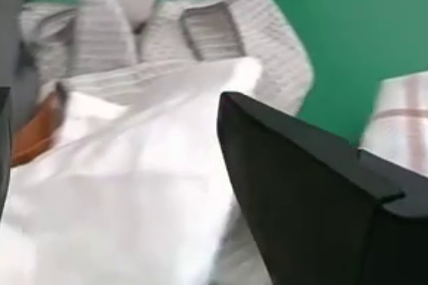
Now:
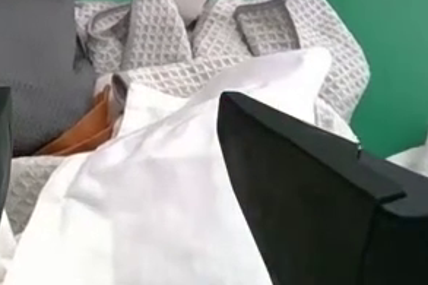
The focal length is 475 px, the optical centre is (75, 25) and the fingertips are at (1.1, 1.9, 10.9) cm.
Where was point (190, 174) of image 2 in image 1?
[113, 192]
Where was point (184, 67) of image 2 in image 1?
[128, 73]
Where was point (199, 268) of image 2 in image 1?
out of view
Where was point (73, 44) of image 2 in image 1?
[15, 51]
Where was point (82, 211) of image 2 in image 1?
[7, 231]
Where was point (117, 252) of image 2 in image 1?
[38, 275]
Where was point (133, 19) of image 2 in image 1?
[78, 24]
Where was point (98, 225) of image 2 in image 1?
[22, 247]
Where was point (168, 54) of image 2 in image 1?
[113, 60]
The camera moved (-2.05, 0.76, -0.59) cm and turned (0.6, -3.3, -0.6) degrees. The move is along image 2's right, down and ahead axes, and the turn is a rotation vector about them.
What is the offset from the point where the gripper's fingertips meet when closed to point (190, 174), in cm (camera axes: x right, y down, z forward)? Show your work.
Match in image 1: (113, 192)
Lens distortion: small
Without the rotation = (113, 192) rotated by (-0.6, 3.3, 0.6) degrees = (139, 199)
Parallax in x = 139 - 190 = -51 px
Pixels from centre = 139 - 75 = 64 px
Depth = (focal length * move right - pixels from centre * move ahead) / parallax = (475 * (-2.05) - 64 * (-0.59)) / (-51) = (-973.75 - (-37.76)) / (-51) = -935.99 / (-51) = 18.4 cm
Right of the camera = (x - centre x) * depth / focal length = (190 - 75) * 18.4 / 475 = 4.5 cm
Down from the camera = (y - centre y) * depth / focal length = (174 - 25) * 18.4 / 475 = 5.8 cm
From the fingertips = (right, down, depth) - fingertips = (4.5, 5.8, 18.4) - (1.1, 1.9, 10.9) = (3.4, 3.9, 7.5) cm
Between the fingers? no
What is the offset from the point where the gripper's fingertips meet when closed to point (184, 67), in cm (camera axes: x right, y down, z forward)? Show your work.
Match in image 1: (128, 73)
Lens distortion: small
Without the rotation = (128, 73) rotated by (-0.6, 3.3, 0.6) degrees = (155, 79)
Parallax in x = 155 - 184 = -29 px
Pixels from centre = 155 - 75 = 80 px
Depth = (focal length * move right - pixels from centre * move ahead) / parallax = (475 * (-2.05) - 80 * (-0.59)) / (-29) = (-973.75 - (-47.2)) / (-29) = -926.55 / (-29) = 31.9 cm
Right of the camera = (x - centre x) * depth / focal length = (184 - 75) * 31.9 / 475 = 7.3 cm
Down from the camera = (y - centre y) * depth / focal length = (67 - 25) * 31.9 / 475 = 2.8 cm
From the fingertips = (right, down, depth) - fingertips = (7.3, 2.8, 31.9) - (1.1, 1.9, 10.9) = (6.2, 0.9, 21.0) cm
Between the fingers? no
